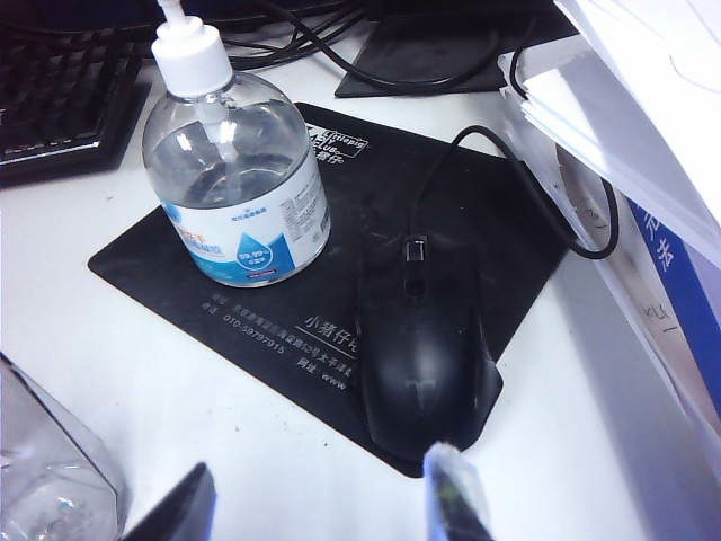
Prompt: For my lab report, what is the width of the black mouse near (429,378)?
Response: It's about 0.055 m across.

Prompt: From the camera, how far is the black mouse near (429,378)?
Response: Estimated at 0.208 m.

